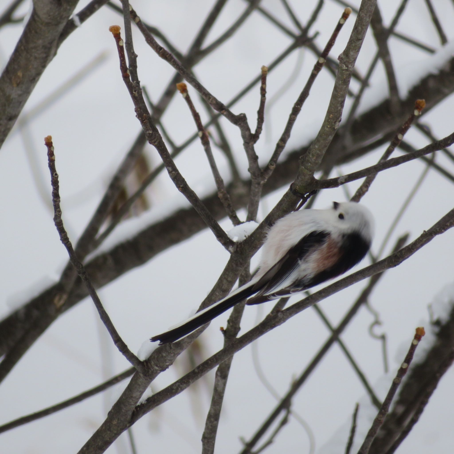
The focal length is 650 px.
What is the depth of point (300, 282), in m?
0.436
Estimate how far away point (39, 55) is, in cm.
41.5
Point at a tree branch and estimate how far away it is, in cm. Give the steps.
Pixel: (80, 266)
Endpoints: (44, 139), (140, 372)
Size in pixels = sqrt((140 - 44)**2 + (372 - 139)**2) = 252 px
Real size ~ 13.0 cm
Distance from the camera = focal length * real size / size in pixels = 650 * 13.0 / 252 = 33.5 cm
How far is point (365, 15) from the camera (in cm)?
30.7
